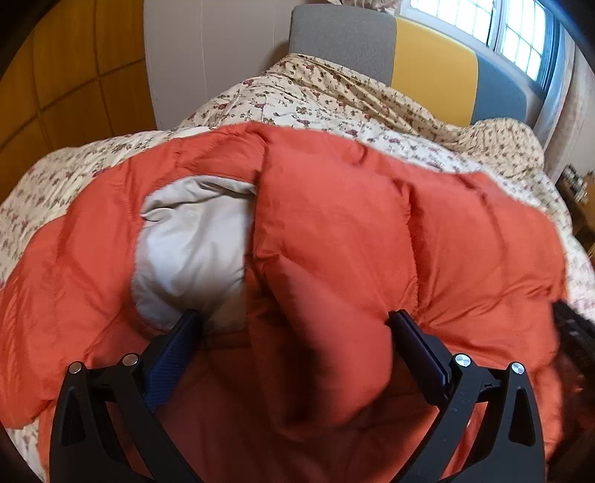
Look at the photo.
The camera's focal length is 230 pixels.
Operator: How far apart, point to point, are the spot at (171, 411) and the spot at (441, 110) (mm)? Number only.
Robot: 1007
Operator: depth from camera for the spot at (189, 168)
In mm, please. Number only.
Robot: 121
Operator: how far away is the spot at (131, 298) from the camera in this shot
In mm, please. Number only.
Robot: 100
